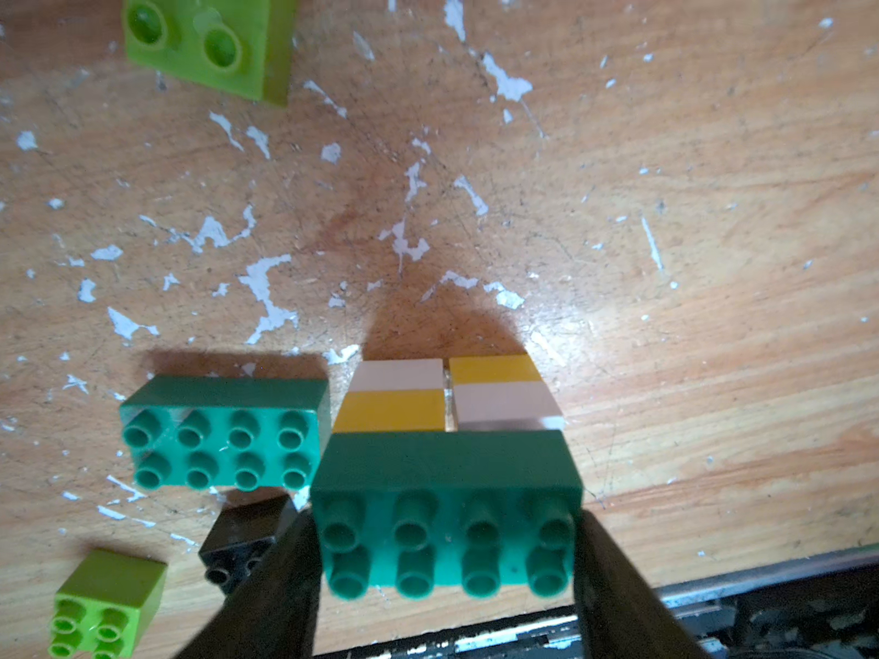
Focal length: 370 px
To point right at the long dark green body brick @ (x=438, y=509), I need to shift 0.0 inches to the left and 0.5 inches up.
